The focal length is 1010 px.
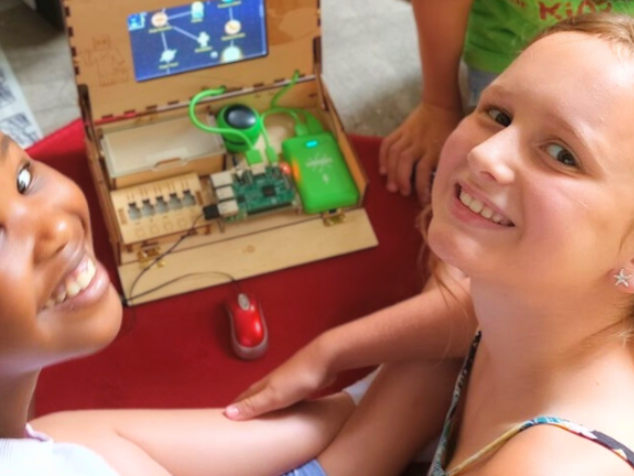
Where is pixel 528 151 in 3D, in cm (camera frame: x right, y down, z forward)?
(16, -6, 76)

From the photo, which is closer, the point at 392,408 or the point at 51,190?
the point at 51,190

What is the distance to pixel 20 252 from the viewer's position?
711mm

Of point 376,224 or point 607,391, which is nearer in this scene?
point 607,391

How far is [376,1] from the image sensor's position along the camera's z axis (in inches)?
61.7

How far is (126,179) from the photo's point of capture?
1253mm

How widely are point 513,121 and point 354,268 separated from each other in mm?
539

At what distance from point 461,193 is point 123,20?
0.55m

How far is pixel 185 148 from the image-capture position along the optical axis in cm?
128

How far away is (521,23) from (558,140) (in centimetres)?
52

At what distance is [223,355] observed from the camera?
1.21 m

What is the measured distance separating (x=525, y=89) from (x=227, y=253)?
578 millimetres

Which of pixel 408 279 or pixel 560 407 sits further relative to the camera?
pixel 408 279

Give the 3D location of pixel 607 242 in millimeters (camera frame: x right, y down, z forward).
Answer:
(216, 3, 760)

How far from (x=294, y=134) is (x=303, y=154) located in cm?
5

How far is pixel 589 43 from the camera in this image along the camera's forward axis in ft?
2.52

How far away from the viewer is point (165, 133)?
1.29m

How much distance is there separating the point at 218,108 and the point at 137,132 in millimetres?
111

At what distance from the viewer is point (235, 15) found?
1227 millimetres

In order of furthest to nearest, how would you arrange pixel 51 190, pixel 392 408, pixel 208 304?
pixel 208 304, pixel 392 408, pixel 51 190

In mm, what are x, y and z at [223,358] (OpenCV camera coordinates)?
(-112, 145, 1211)

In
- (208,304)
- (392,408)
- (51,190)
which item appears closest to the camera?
(51,190)

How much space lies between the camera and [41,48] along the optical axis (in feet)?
4.83
